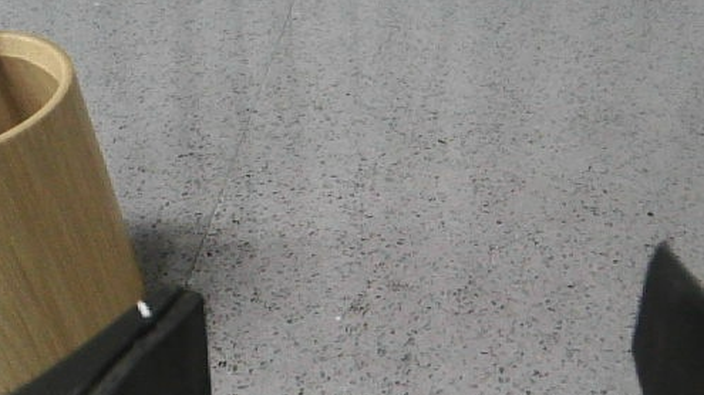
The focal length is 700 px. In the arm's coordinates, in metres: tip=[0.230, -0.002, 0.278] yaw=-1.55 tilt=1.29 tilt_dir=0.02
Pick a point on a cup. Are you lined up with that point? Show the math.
Cup: pixel (46, 272)
Going straight down, the gripper lands: below the picture
Offset right in the picture ≈ -0.135 m
Offset up in the picture ≈ 0.102 m
Picture right, in the arm's axes = (cos(yaw), sin(yaw)) = (cos(-1.55), sin(-1.55)) = (0.021, -1.000)
Picture up, in the arm's axes = (-sin(yaw), cos(yaw)) = (1.000, 0.021)
Move = offset right * picture right + offset up * picture up = -0.135 * (0.021, -1.000) + 0.102 * (1.000, 0.021) = (0.099, 0.137) m
Goal = tip + move = (0.230, -0.002) + (0.099, 0.137) = (0.329, 0.135) m
Distance to move = sqrt(0.099^2 + 0.137^2) = 0.169 m
Lined up (within 0.02 m)? 0.169 >= 0.02, so no
